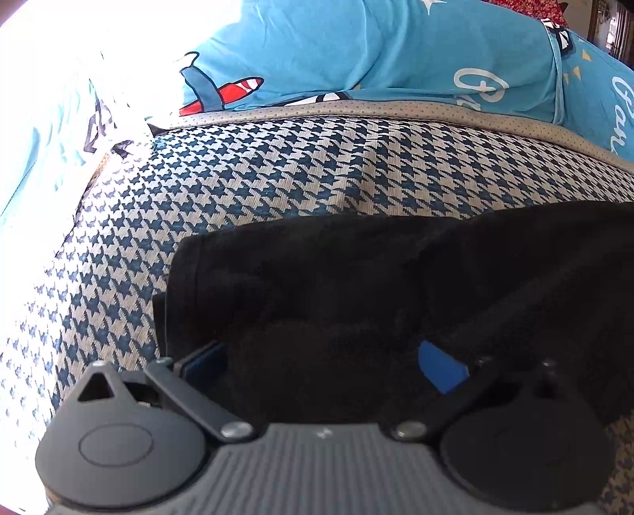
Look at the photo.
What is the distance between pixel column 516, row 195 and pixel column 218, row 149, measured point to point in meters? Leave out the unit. 0.31
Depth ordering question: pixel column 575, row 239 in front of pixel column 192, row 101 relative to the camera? Yes
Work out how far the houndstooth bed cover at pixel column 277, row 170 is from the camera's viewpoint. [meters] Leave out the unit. 0.26
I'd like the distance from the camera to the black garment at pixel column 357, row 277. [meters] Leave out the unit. 0.18
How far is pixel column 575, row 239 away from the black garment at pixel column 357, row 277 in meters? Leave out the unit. 0.19
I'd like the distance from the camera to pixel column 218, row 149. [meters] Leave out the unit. 0.29
